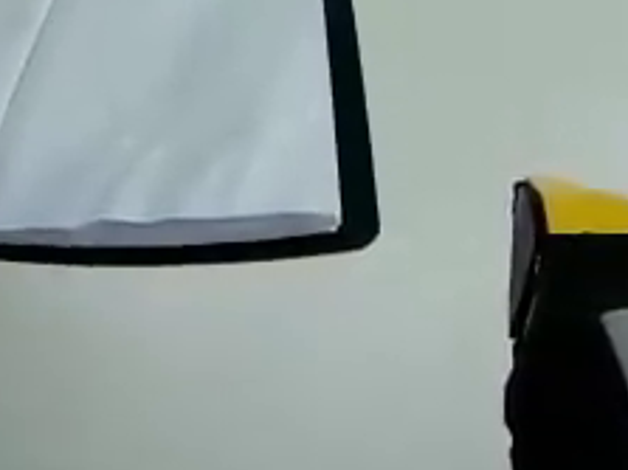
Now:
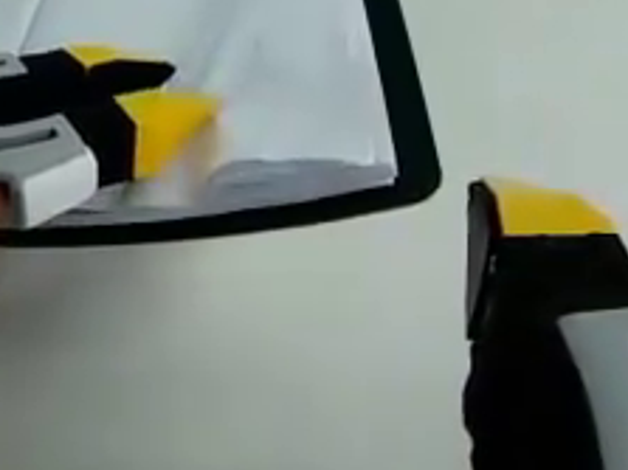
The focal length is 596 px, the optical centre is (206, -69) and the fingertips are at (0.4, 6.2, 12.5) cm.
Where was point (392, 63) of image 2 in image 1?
[348, 119]
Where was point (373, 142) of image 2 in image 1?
[322, 192]
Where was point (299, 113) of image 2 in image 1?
[260, 161]
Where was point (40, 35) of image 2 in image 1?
[36, 68]
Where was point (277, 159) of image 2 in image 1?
[236, 201]
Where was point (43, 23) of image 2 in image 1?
[40, 57]
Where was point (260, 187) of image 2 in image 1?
[219, 225]
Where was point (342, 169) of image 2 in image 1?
[293, 215]
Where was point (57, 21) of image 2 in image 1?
[53, 56]
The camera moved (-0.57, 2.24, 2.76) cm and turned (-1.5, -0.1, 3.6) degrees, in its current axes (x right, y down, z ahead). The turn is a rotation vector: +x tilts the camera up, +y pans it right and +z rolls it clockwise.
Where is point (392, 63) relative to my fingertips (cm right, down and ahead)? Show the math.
Same point in image 1: (348, 119)
Lens distortion: noticeable, but triangulation still works here
With the camera's turn undone = (348, 119) rotated by (1.5, 0.1, -3.6) degrees = (359, 93)
Disparity in x = 359 − 392 = -33 px
Pixels from centre = 359 − 206 = 153 px
Depth = (focal length × move right − pixels from centre × move ahead) ÷ disparity = (596 × (-0.57) − 153 × 2.76) ÷ (-33) = (-339.72 − 422.28) ÷ (-33) = -762 ÷ (-33) = 23.1 cm
Right of the camera ≈ 7.6 cm
Down from the camera ≈ 5.4 cm
Offset = (right, down, depth) − fingertips = (7.6, 5.4, 23.1) − (0.4, 6.2, 12.5) = (7.2, -0.8, 10.6) cm
Is that point where the fingertips would close? no
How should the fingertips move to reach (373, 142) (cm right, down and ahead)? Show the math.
Same point in image 1: (322, 192)
Lens distortion: noticeable, but triangulation still works here
With the camera's turn undone = (322, 192) rotated by (1.5, 0.1, -3.6) degrees = (337, 166)
Disparity in x = 337 − 373 = -36 px
Pixels from centre = 337 − 206 = 131 px
Depth = (focal length × move right − pixels from centre × move ahead) ÷ disparity = (596 × (-0.57) − 131 × 2.76) ÷ (-36) = (-339.72 − 361.56) ÷ (-36) = -701.28 ÷ (-36) = 19.5 cm
Right of the camera ≈ 5.9 cm
Down from the camera ≈ 7.4 cm
Offset = (right, down, depth) − fingertips = (5.9, 7.4, 19.5) − (0.4, 6.2, 12.5) = (5.5, 1.2, 7.0) cm
Is that point where the fingertips would close? no
